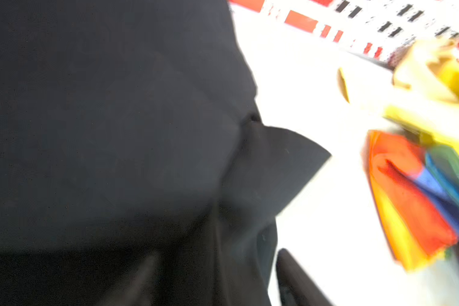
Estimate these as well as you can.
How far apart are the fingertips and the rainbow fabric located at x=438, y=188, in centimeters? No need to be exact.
Looks like 30 cm.
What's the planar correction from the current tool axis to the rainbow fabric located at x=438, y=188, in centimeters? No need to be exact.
Shift 26 cm right and 6 cm down.
